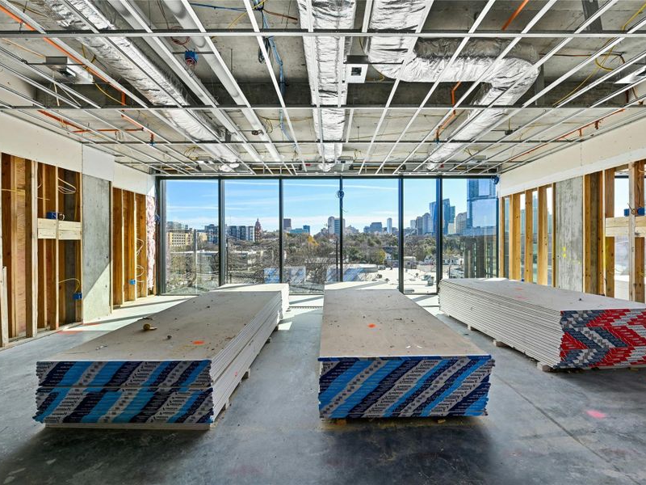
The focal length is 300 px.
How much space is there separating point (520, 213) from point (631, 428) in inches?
247

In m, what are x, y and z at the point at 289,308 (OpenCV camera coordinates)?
(-0.78, 1.55, 6.97)

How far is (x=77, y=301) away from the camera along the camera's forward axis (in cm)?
589

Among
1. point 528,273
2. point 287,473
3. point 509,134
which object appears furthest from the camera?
point 528,273

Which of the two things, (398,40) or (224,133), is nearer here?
(398,40)

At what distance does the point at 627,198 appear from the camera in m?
4.95

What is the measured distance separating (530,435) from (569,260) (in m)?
5.06

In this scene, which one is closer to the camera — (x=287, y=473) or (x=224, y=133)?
(x=287, y=473)

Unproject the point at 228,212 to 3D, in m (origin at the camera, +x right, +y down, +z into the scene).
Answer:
(-2.72, -0.85, 8.58)

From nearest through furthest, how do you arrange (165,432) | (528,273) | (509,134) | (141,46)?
(165,432), (141,46), (509,134), (528,273)

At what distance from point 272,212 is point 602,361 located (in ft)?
23.9

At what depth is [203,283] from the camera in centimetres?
881

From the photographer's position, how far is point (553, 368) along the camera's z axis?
352 cm

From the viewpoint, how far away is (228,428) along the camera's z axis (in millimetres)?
2577

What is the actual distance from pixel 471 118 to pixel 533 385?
11.9 ft

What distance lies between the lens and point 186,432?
2.55 m

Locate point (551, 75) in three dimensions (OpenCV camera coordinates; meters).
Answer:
(3.20, -2.34, 4.05)

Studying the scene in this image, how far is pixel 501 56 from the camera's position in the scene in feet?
9.52

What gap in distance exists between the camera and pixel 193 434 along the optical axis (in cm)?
252

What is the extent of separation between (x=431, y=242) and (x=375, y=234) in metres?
1.61

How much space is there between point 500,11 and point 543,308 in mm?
3416

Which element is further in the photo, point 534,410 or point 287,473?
point 534,410

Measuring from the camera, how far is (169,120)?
4475 millimetres
